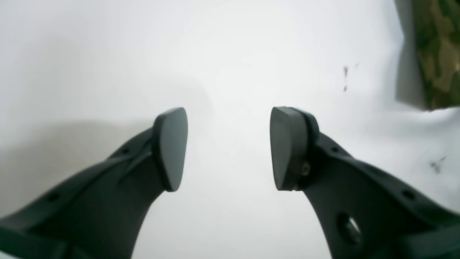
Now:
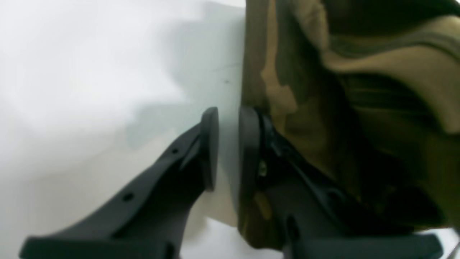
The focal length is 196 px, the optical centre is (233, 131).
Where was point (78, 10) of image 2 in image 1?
out of view
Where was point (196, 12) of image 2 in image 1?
out of view
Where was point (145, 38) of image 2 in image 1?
out of view
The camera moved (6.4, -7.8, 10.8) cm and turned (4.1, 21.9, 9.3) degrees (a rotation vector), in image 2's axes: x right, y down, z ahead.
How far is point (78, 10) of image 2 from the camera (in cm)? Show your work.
Same point in image 1: out of view, so can't triangulate
Depth by eye ≈ 10.6 cm
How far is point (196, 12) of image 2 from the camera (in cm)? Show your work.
Same point in image 1: out of view, so can't triangulate
Depth by eye ≈ 12.1 cm
